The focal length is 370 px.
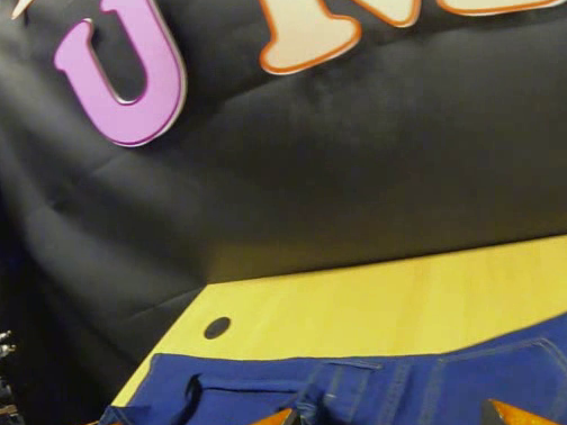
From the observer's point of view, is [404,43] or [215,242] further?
[215,242]

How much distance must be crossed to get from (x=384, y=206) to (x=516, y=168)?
7.80 inches

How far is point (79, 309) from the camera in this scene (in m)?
1.050

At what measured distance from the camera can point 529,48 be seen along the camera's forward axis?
31.7 cm

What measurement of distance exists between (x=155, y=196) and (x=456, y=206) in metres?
0.547

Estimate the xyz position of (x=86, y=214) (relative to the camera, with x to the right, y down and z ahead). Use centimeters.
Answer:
(-51.3, -1.4, 83.0)

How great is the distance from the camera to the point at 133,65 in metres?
0.552

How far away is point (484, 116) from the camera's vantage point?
1.259 feet

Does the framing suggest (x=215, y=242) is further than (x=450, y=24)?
Yes

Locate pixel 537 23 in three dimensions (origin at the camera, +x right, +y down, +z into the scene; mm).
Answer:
(267, -274, 295)

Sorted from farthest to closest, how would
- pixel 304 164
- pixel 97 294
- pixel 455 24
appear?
pixel 97 294 → pixel 304 164 → pixel 455 24

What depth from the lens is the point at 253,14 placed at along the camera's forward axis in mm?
441

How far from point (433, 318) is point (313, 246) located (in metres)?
0.254

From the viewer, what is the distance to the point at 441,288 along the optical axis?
0.447 metres

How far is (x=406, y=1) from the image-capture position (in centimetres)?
35.4

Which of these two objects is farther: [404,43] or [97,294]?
[97,294]

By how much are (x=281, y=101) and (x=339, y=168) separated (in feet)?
0.449

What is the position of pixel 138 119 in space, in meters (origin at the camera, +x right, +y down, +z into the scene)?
(-0.272, -0.193, 0.607)

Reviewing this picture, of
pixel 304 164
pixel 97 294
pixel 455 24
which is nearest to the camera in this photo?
pixel 455 24

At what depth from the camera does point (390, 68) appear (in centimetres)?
40.5

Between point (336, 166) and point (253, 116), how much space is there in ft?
0.501

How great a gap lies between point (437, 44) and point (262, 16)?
9.38 inches

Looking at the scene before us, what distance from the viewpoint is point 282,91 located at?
0.486 meters
